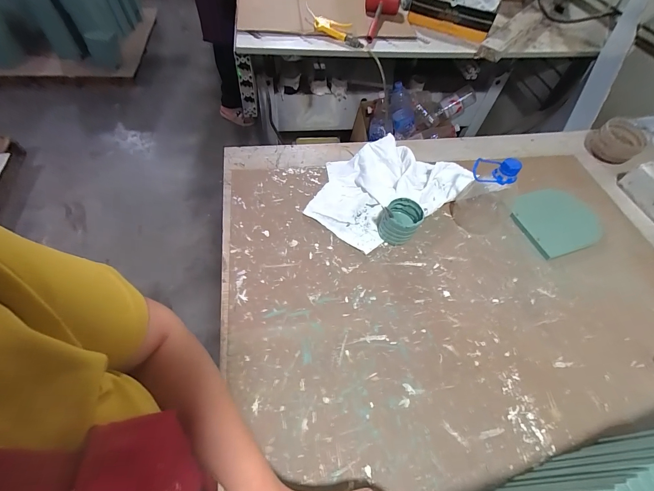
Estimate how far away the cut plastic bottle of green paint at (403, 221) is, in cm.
54.1
